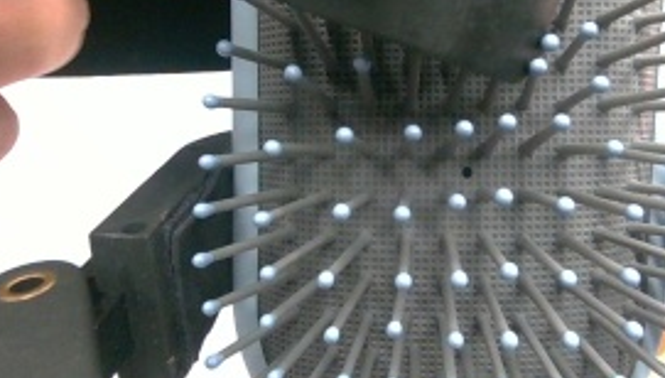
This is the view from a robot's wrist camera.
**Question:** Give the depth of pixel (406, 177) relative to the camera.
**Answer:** 3.4 inches.

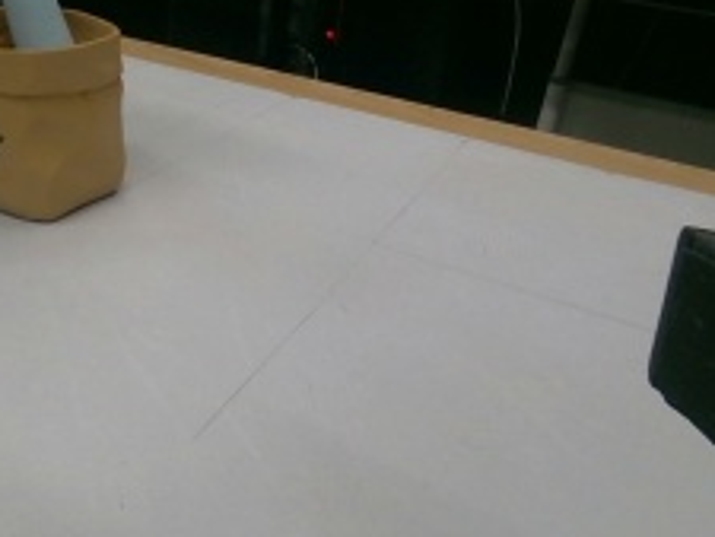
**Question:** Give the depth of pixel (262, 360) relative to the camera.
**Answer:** 9.1 inches.

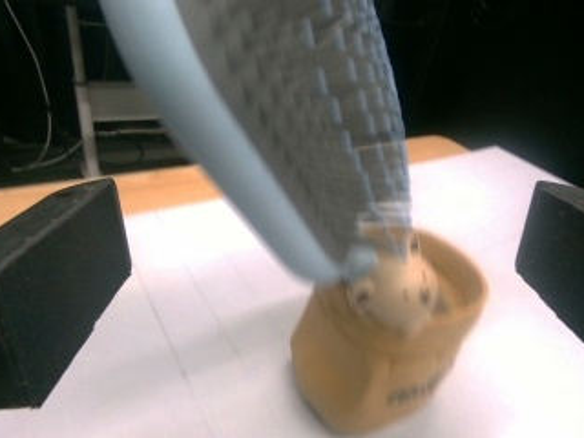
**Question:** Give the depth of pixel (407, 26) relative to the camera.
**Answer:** 51.7 inches.

